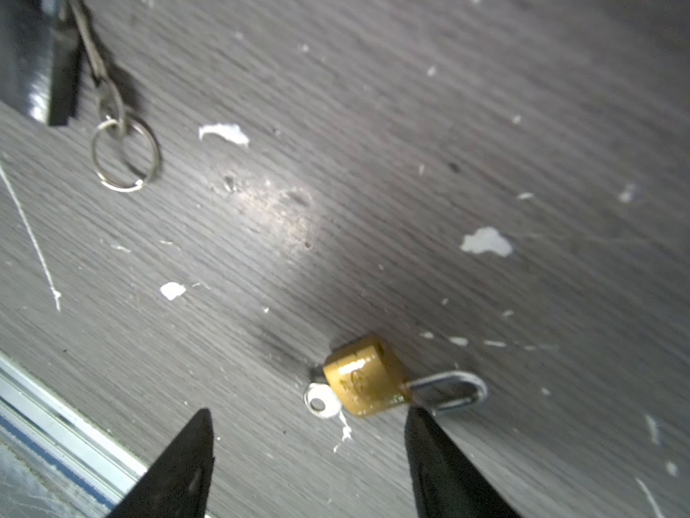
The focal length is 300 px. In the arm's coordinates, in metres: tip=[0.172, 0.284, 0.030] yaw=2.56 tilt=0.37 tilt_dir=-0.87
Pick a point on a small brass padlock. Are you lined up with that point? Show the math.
Small brass padlock: pixel (367, 382)
Going straight down, the gripper lands at: (324, 384)
Error right in the picture ≈ 0.016 m
Error up in the picture ≈ 0.013 m
Picture right, in the arm's axes = (cos(yaw), sin(yaw)) = (cos(2.56), sin(2.56)) = (-0.836, 0.549)
Picture up, in the arm's axes = (-sin(yaw), cos(yaw)) = (-0.549, -0.836)
Move = error right · picture right + error up · picture up = 0.016 · (-0.836, 0.549) + 0.013 · (-0.549, -0.836) = (-0.021, -0.002) m
Target = tip + move = (0.172, 0.284) + (-0.021, -0.002) = (0.151, 0.282) m
Distance to move = √((-0.021)² + (-0.002)²) = 0.021 m
Lined up (within 0.02 m)? 0.021 ≥ 0.02, so no
